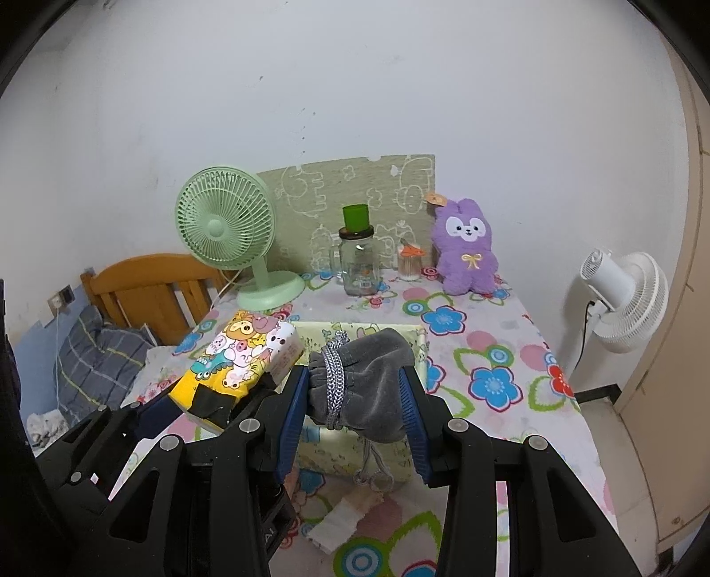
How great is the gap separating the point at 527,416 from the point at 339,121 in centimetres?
66.1

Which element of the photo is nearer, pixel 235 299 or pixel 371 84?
pixel 371 84

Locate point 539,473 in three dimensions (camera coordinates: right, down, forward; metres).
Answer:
(0.050, 0.046, 0.050)

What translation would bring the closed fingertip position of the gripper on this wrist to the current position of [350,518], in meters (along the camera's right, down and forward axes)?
(-0.004, 0.165, 0.071)

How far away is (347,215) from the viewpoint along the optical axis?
0.515 metres

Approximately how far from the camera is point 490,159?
1.701ft

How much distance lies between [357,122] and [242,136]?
28.9 cm

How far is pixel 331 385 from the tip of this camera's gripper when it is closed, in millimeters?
18

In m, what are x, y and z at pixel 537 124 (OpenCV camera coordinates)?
(0.448, -0.437, 0.441)

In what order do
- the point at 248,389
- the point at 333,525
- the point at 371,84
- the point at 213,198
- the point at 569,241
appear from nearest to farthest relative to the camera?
the point at 248,389 → the point at 333,525 → the point at 213,198 → the point at 371,84 → the point at 569,241

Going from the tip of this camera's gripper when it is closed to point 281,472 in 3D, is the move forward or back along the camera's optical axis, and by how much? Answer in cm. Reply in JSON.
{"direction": "back", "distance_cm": 6.2}

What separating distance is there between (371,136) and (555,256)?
0.588m

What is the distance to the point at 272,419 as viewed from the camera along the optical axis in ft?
0.268

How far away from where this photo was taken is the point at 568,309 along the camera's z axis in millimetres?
680

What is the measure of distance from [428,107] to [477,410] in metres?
0.602

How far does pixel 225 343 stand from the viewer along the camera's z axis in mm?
146

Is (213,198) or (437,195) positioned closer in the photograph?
(213,198)

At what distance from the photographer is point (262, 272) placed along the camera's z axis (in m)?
0.610

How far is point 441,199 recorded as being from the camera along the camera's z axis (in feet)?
1.881

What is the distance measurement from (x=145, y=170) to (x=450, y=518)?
99.1cm

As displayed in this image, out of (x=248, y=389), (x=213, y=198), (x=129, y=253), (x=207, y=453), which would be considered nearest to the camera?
(x=207, y=453)

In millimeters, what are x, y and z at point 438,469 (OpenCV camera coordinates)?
(24, 46, 63)

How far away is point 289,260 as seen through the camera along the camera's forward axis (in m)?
0.723

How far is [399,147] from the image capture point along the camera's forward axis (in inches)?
21.28

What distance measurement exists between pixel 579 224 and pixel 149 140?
128.6cm

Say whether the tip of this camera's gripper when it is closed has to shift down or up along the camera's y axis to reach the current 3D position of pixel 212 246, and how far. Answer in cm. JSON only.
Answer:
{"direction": "up", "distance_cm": 14.7}
